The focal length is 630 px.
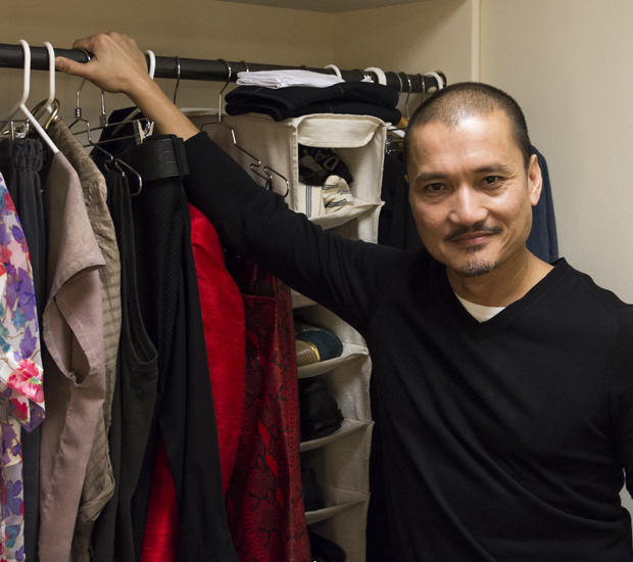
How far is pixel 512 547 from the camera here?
1.04 metres

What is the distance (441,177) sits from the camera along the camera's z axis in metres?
1.03

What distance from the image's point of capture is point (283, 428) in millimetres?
1283

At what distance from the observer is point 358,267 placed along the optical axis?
1.25 meters

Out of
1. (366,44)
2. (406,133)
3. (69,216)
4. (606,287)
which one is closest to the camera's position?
(69,216)

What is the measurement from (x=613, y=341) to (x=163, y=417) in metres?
0.76

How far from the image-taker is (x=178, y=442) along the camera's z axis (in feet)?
3.62

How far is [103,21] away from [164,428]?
1.08 meters

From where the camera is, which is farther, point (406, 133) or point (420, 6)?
point (420, 6)

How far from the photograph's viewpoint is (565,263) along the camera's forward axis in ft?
3.58

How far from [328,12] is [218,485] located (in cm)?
145

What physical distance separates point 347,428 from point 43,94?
1.11m

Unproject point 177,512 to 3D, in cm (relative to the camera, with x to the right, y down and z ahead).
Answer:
(-26, 42, 115)

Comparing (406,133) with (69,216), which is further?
(406,133)

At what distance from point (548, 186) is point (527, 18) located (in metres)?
0.43

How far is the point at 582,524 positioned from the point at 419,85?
1.15 metres

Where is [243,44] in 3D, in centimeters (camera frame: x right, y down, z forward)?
(-21, -68, 181)

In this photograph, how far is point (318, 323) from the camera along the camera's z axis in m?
1.59

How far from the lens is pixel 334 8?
5.99 ft

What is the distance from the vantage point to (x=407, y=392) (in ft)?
3.74

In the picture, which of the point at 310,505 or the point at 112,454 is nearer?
the point at 112,454

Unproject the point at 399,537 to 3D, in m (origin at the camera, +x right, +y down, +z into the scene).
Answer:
(0.15, 0.48, 1.16)

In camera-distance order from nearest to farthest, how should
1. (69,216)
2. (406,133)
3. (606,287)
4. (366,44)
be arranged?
(69,216), (406,133), (606,287), (366,44)
